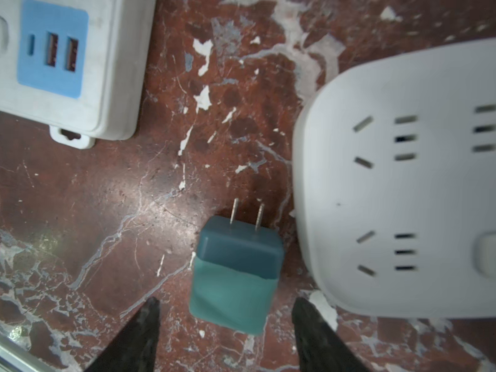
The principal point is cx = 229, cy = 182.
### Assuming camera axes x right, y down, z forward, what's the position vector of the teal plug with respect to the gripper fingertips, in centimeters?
(0.7, -1.2, 0.6)

